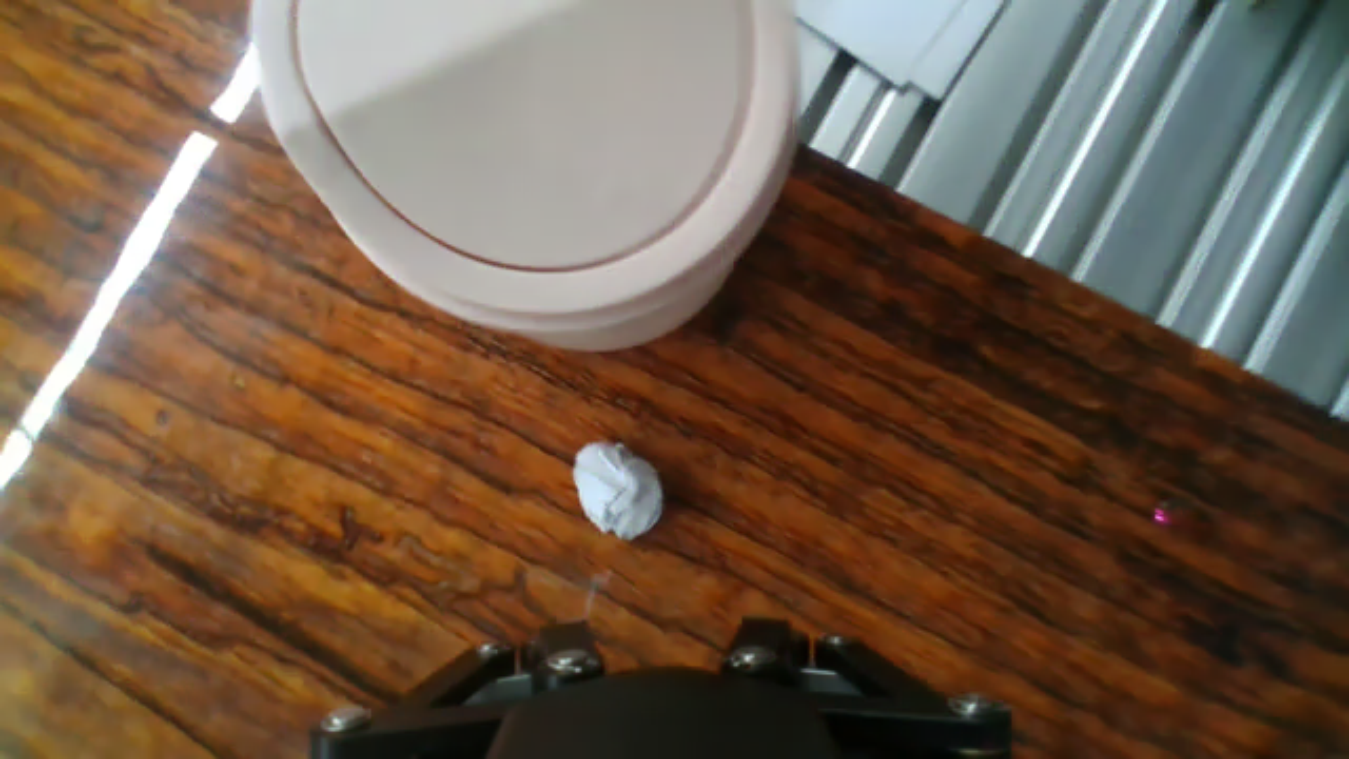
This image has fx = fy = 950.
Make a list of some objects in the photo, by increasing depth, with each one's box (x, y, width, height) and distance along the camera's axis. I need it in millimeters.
1. pink round container: [253, 0, 544, 350]; 233 mm
2. crumpled white paper ball: [573, 443, 89, 97]; 343 mm

